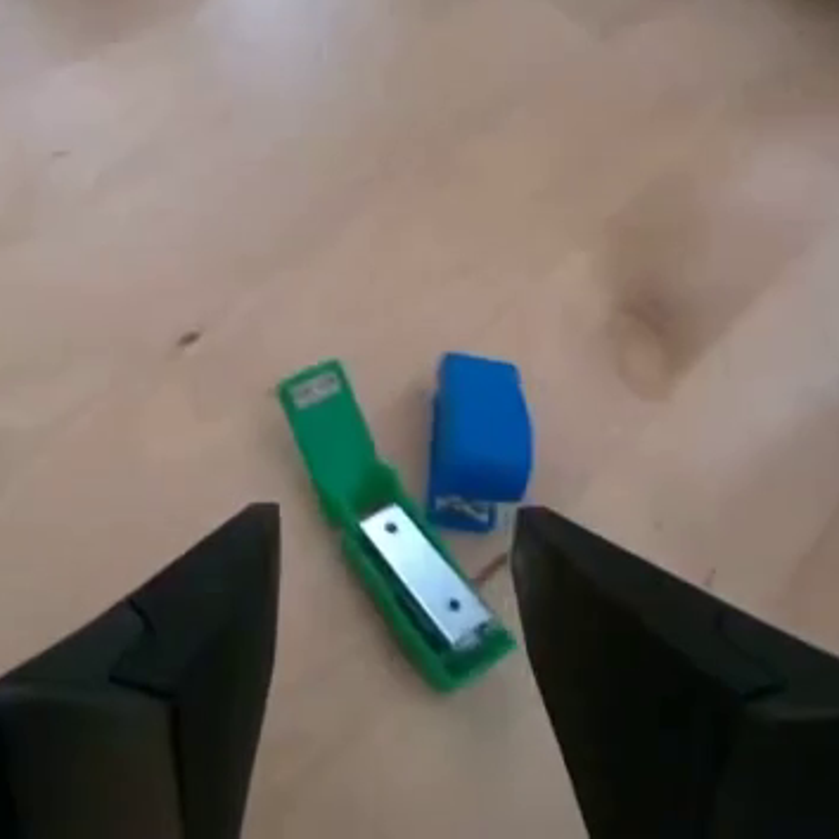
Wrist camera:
What direction should the gripper shift laterally to get closer to the small blue stapler at (477, 437)?

right

Judging by the camera view, is the green stapler at (389, 562) within 0.066 m of the gripper's fingertips, straight-line? Yes or no?

yes

